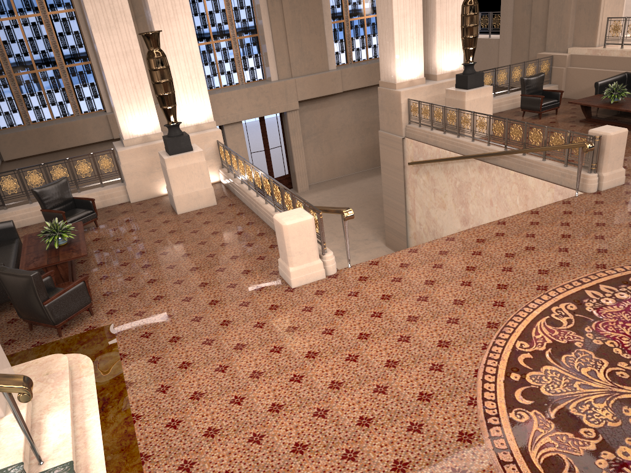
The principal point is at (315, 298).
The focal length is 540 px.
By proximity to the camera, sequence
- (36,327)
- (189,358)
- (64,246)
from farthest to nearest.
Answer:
(64,246)
(36,327)
(189,358)

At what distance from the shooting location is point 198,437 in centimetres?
442

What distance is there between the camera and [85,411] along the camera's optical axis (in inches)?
193

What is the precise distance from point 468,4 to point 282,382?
872 cm

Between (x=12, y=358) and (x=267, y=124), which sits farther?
(x=267, y=124)

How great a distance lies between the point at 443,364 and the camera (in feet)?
15.9

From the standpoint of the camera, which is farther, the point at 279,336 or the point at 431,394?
the point at 279,336

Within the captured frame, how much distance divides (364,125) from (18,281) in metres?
15.7

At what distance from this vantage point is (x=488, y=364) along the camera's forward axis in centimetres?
479

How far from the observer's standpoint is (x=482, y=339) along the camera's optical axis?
5114mm

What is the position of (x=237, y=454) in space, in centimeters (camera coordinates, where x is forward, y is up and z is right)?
(421, -121, -60)

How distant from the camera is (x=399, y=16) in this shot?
36.4ft

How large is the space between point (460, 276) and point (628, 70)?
881 cm

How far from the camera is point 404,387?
15.3 feet

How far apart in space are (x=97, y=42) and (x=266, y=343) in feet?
22.4

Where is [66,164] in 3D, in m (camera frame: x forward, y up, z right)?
(16.10, 4.00, -7.37)

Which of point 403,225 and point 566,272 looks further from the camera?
point 403,225

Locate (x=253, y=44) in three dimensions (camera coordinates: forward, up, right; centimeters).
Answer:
(1714, 803, -196)

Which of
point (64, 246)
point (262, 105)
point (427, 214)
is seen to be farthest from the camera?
point (262, 105)

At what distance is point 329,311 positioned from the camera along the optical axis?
5883 mm

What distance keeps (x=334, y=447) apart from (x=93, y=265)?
5.22 metres

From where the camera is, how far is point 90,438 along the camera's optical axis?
458 centimetres

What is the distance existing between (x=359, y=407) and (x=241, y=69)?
1543 cm
